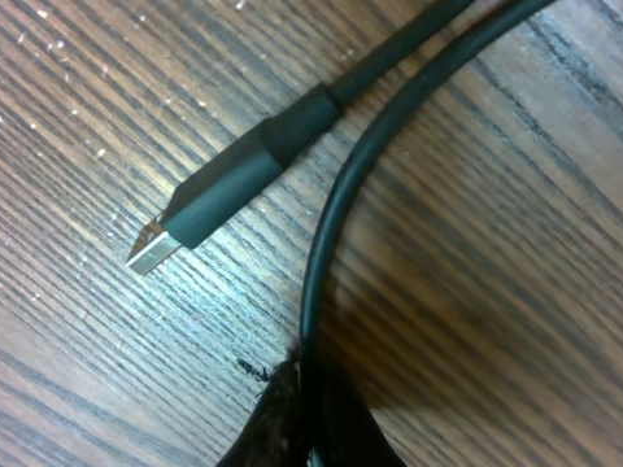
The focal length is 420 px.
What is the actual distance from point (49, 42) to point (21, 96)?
0.045 ft

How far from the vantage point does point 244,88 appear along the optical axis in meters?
0.079

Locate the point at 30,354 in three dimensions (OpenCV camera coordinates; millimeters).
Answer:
(-74, 32, 113)

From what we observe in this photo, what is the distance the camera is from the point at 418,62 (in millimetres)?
71

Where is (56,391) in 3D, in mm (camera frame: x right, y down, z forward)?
(-69, 43, 115)

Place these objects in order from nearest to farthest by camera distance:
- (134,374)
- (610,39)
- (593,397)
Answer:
(610,39) → (593,397) → (134,374)

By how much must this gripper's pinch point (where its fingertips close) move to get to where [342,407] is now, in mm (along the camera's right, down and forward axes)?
(3, -5, -23)

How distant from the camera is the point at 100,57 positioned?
0.270 feet

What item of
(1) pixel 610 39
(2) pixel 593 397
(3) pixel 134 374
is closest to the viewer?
(1) pixel 610 39

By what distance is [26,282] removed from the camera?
0.343 feet

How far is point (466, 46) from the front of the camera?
0.223 ft

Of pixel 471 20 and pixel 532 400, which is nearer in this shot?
pixel 471 20

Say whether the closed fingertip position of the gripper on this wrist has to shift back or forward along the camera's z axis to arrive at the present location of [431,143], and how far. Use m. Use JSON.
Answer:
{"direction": "back", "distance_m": 0.019}

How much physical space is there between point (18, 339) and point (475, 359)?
0.114 m

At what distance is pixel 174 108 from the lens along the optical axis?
83mm

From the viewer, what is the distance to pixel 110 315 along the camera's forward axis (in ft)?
0.338

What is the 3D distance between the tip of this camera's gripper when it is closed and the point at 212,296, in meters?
0.032

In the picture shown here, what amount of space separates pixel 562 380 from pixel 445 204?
4.5 centimetres

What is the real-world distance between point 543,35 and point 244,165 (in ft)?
0.175

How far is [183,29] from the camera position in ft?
0.255

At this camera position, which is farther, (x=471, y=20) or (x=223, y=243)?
(x=223, y=243)

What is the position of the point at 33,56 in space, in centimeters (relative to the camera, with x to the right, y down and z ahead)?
(-5.6, -3.6, 8.5)

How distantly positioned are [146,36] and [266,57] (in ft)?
0.078

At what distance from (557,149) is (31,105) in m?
0.103

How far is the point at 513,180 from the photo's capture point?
7.5 centimetres

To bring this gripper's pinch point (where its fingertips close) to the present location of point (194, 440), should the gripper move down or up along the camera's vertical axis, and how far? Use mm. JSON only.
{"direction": "down", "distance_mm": 20}
